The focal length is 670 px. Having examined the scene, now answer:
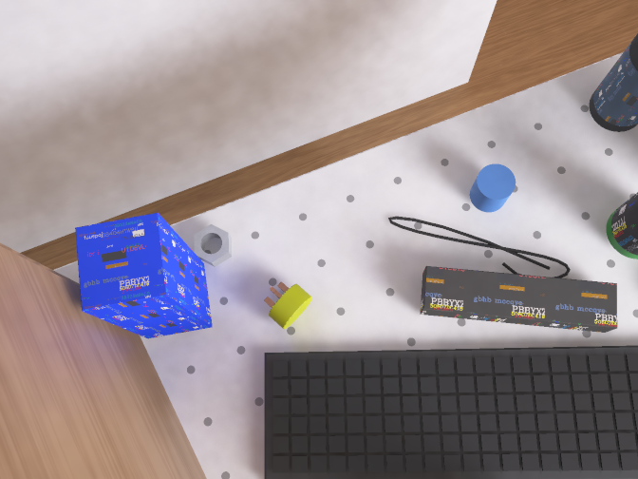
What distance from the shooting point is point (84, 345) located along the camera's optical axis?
53.2cm

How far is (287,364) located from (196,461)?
0.444 ft

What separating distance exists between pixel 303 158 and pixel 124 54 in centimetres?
61.9

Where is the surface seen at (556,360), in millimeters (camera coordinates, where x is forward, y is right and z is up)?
(690, 242, -124)

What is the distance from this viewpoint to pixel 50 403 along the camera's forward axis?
0.409 meters

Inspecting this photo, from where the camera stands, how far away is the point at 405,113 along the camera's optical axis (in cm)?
158.6

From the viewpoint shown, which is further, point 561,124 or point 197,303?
point 561,124

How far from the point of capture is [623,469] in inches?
26.01

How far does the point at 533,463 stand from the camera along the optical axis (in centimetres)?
66.5

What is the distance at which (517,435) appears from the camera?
67.5 centimetres

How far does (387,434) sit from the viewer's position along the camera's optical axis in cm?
68.0

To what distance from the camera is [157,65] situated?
1068 millimetres

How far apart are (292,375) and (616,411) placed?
0.326m

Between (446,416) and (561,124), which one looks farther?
(561,124)

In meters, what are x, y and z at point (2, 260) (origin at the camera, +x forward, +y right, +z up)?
(0.454, -0.218, -0.015)

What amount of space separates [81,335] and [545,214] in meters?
0.503
